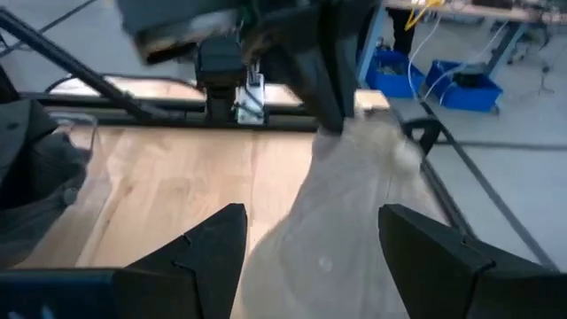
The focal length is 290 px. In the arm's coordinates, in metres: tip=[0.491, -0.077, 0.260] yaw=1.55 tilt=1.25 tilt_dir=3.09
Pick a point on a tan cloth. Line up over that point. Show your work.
Tan cloth: pixel (354, 191)
Where the gripper would land: below the image
Error right in the image: about 0.025 m
Error up in the image: about 0.032 m
Image right, in the arm's axes = (cos(yaw), sin(yaw)) = (cos(1.55), sin(1.55)) = (0.021, 1.000)
Image up, in the arm's axes = (-sin(yaw), cos(yaw)) = (-1.000, 0.021)
Move = error right * image right + error up * image up = 0.025 * (0.021, 1.000) + 0.032 * (-1.000, 0.021) = (-0.031, 0.026) m
Goal = tip + move = (0.491, -0.077) + (-0.031, 0.026) = (0.460, -0.051) m
Distance to move = sqrt((-0.031)^2 + 0.026^2) = 0.040 m
Lined up before the move (within 0.02 m)? 0.040 >= 0.02, so no
